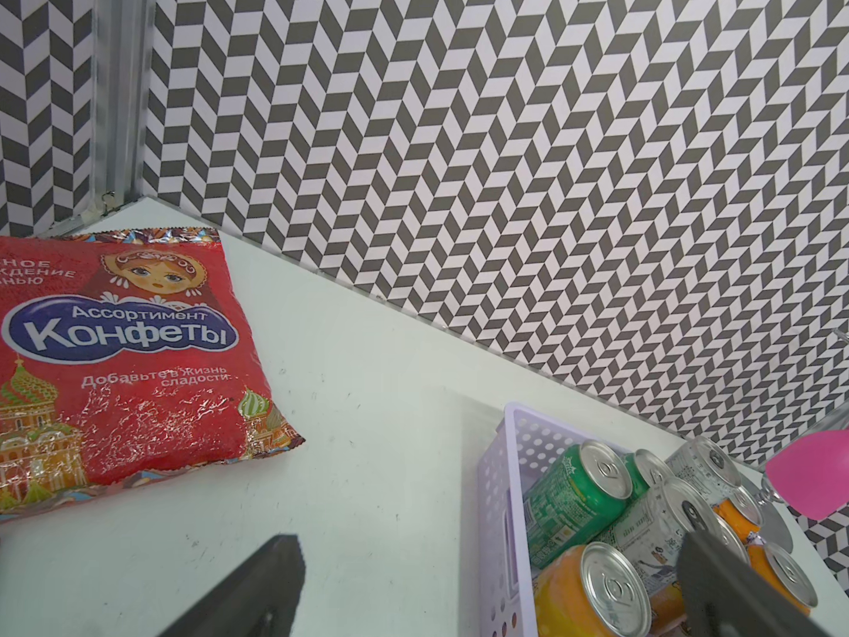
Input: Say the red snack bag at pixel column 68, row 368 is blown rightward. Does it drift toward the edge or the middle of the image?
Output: the middle
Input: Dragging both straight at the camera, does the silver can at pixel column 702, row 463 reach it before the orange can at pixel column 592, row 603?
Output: no
